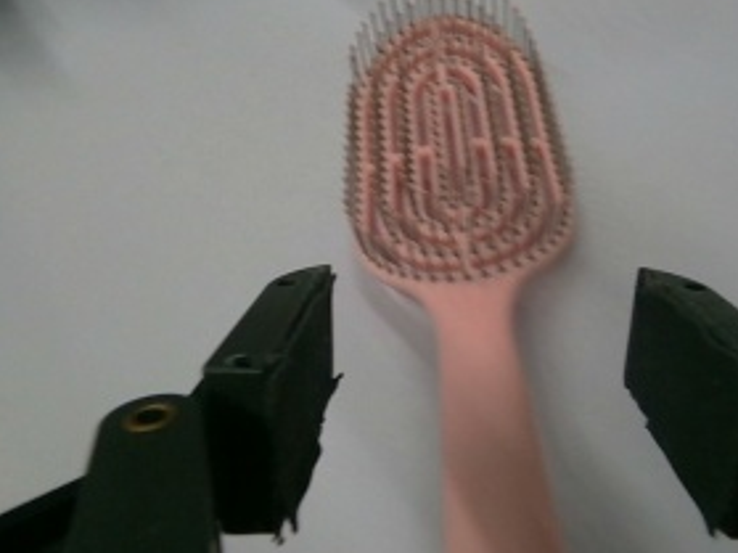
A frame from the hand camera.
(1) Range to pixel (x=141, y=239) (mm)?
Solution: 220 millimetres
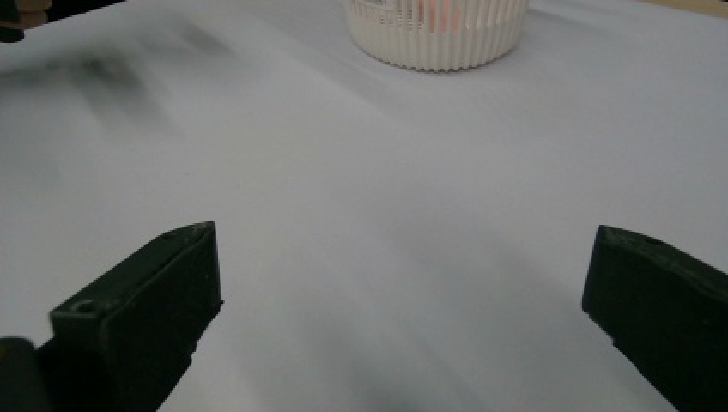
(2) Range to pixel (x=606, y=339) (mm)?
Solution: 142 millimetres
